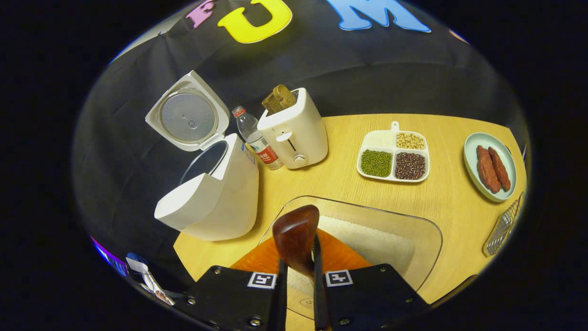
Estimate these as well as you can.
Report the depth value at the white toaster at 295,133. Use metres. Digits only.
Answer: 0.310
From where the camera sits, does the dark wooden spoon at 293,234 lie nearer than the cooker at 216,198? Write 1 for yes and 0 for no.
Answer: 1
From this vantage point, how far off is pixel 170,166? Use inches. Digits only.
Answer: 29.6
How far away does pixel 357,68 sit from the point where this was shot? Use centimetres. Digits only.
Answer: 38.2
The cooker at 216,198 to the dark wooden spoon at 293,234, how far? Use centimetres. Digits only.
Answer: 19.5
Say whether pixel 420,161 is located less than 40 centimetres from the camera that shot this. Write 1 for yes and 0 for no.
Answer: 1
